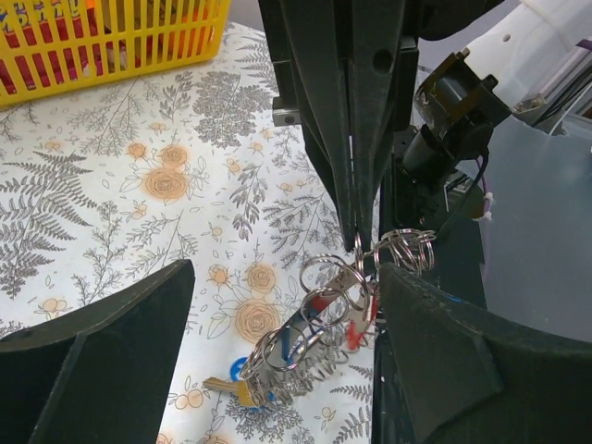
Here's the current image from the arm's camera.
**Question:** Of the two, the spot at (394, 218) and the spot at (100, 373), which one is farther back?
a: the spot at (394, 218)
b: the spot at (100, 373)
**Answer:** a

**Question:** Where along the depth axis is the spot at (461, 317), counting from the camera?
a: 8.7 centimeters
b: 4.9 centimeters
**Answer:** a

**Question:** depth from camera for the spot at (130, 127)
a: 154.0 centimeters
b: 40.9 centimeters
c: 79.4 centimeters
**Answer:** b

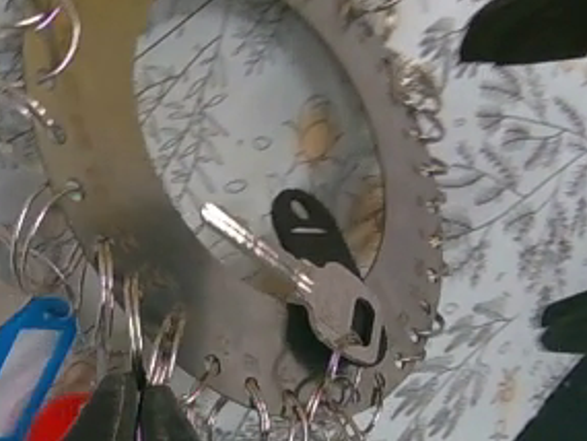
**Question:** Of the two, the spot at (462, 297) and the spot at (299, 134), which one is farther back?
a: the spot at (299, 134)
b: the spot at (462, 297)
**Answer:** b

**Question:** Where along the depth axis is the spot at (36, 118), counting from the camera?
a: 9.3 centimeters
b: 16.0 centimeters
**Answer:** b

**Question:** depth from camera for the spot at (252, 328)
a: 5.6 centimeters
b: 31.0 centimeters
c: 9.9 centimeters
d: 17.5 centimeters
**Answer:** d

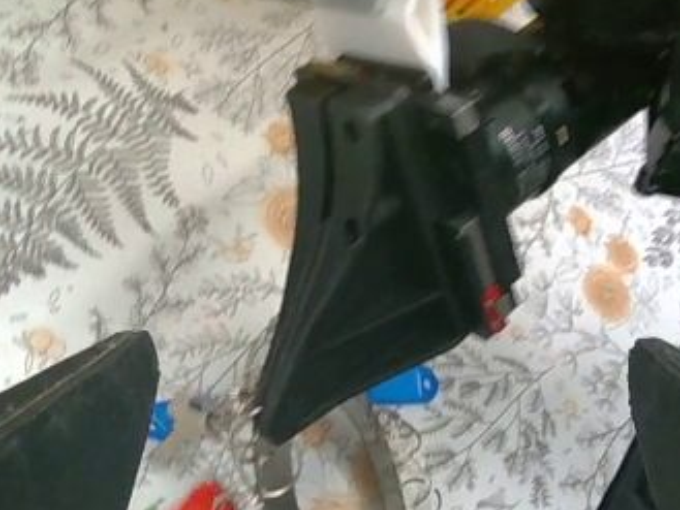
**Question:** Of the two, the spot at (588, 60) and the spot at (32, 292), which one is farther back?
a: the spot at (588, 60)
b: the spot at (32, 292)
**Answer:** b

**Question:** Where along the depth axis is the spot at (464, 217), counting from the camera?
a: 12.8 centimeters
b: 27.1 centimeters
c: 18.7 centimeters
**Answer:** b

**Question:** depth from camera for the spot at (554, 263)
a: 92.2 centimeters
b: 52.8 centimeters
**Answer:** b

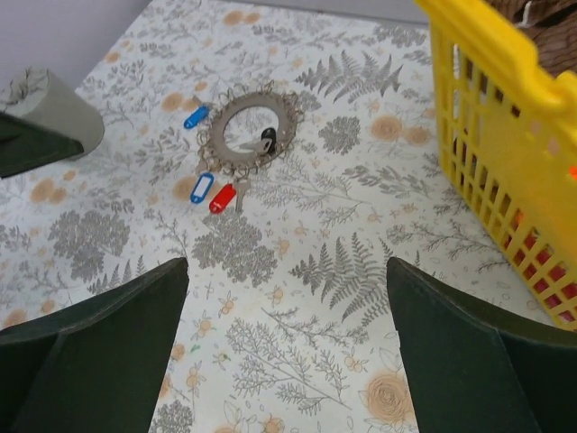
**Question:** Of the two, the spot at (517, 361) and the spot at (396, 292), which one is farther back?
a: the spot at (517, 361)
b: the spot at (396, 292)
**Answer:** b

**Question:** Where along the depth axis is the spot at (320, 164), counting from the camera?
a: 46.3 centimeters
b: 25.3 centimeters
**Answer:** a

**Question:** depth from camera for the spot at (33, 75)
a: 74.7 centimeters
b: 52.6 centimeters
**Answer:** b

